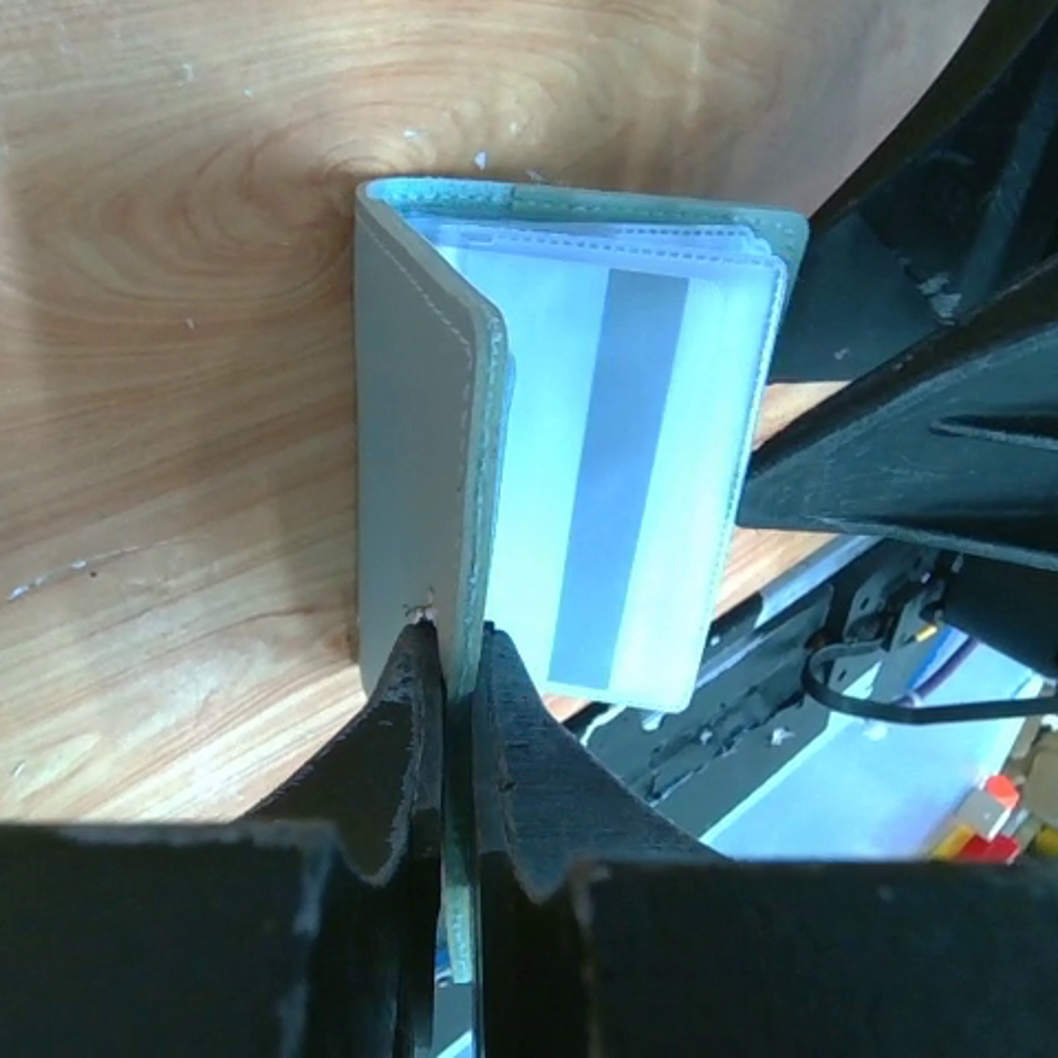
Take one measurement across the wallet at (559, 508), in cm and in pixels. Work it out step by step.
Physical size ≈ 9.2 cm
Opposite edges: (547, 688), (583, 189)
Size in pixels = √((583 - 547)² + (688 - 189)²) = 500 px
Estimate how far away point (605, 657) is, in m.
0.183
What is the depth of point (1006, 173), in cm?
18.5
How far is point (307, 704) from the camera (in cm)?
20.6
